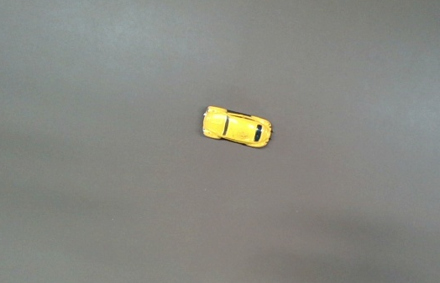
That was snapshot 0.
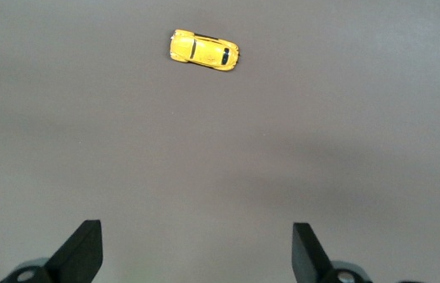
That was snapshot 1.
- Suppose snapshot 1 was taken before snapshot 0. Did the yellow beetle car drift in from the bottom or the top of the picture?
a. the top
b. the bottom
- a
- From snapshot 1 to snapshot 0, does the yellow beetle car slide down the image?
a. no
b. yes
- b
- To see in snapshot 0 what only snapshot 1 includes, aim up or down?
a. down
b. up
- a
